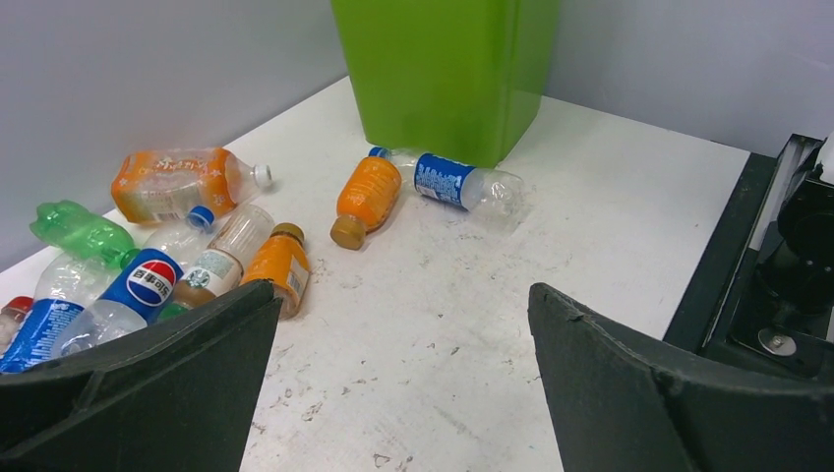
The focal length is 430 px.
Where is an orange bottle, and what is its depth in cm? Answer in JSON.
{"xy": [372, 187], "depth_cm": 52.7}
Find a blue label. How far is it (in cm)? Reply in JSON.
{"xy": [442, 174], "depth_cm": 53.6}
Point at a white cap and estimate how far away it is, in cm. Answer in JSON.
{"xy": [262, 171], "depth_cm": 59.8}
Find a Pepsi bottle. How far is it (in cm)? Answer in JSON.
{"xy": [134, 299], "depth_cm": 44.1}
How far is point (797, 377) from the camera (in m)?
0.373
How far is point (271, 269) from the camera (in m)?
0.441
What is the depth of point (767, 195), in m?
0.536
